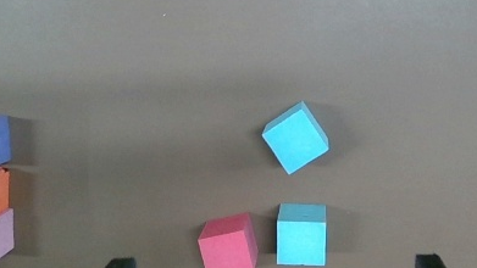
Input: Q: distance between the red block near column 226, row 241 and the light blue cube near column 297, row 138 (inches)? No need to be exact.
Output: about 6 inches
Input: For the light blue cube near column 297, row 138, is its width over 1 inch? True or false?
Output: true
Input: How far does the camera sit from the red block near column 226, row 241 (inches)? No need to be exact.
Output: about 23 inches
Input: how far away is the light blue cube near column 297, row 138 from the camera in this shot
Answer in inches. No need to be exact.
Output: about 22 inches
